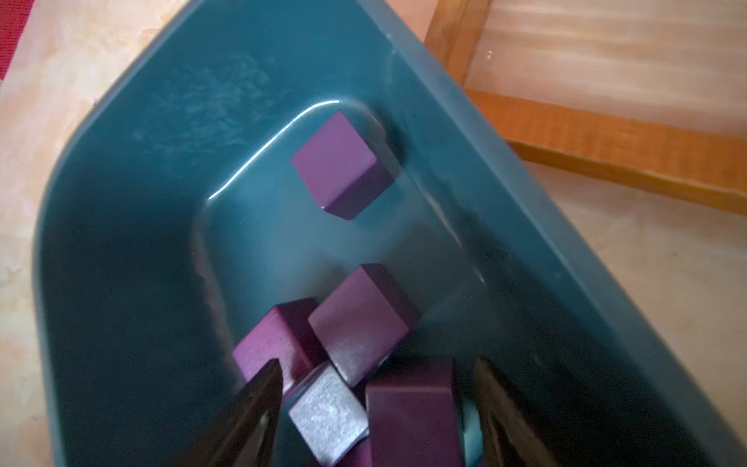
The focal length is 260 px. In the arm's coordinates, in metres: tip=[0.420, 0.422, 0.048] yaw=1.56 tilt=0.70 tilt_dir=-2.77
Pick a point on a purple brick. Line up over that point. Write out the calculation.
Purple brick: pixel (412, 416)
Going straight down, the gripper lands at: (376, 375)
Offset right in the picture ≈ 0.014 m
Offset up in the picture ≈ -0.009 m
Picture right, in the arm's axes = (cos(yaw), sin(yaw)) = (cos(1.56), sin(1.56)) = (0.011, 1.000)
Picture up, in the arm's axes = (-sin(yaw), cos(yaw)) = (-1.000, 0.011)
Move = offset right * picture right + offset up * picture up = 0.014 * (0.011, 1.000) + (-0.009) * (-1.000, 0.011) = (0.009, 0.014) m
Target = tip + move = (0.420, 0.422) + (0.009, 0.014) = (0.429, 0.436) m
Distance to move = sqrt(0.009^2 + 0.014^2) = 0.017 m
Lined up before the move (within 0.02 m)? 0.017 < 0.02, so yes
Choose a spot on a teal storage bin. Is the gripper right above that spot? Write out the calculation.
Teal storage bin: pixel (121, 242)
Going straight down, the gripper lands at: (376, 375)
Offset right in the picture ≈ -0.130 m
Offset up in the picture ≈ 0.048 m
Picture right, in the arm's axes = (cos(yaw), sin(yaw)) = (cos(1.56), sin(1.56)) = (0.011, 1.000)
Picture up, in the arm's axes = (-sin(yaw), cos(yaw)) = (-1.000, 0.011)
Move = offset right * picture right + offset up * picture up = -0.130 * (0.011, 1.000) + 0.048 * (-1.000, 0.011) = (-0.049, -0.129) m
Target = tip + move = (0.420, 0.422) + (-0.049, -0.129) = (0.371, 0.293) m
Distance to move = sqrt((-0.049)^2 + (-0.129)^2) = 0.138 m
Lined up (within 0.02 m)? 0.138 >= 0.02, so no
